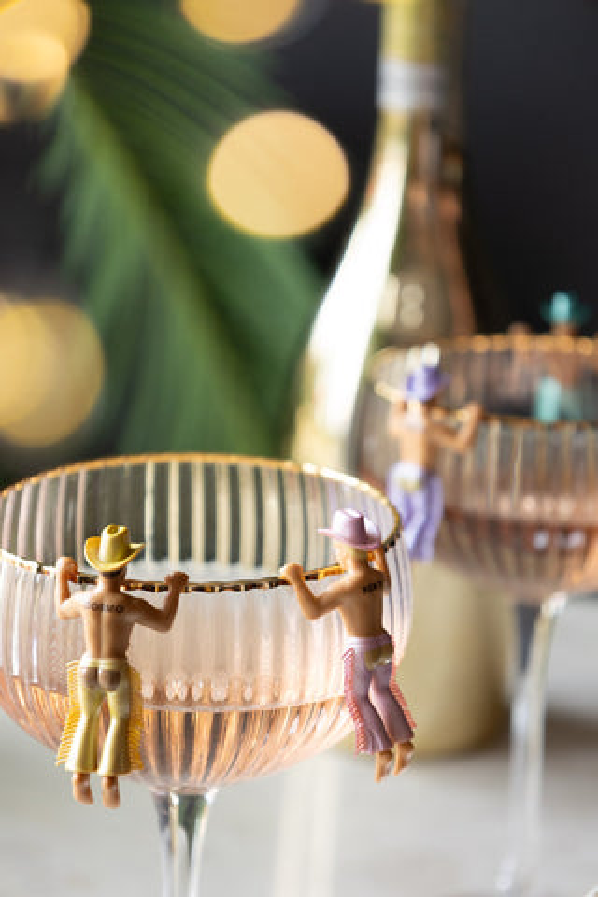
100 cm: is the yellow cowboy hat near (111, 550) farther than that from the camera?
no
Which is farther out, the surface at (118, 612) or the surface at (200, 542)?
the surface at (200, 542)
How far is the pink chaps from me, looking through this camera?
49.8 cm
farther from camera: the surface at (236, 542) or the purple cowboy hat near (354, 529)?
the surface at (236, 542)
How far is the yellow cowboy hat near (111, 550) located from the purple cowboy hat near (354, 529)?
5.5 cm
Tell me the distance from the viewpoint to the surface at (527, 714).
74.1 cm
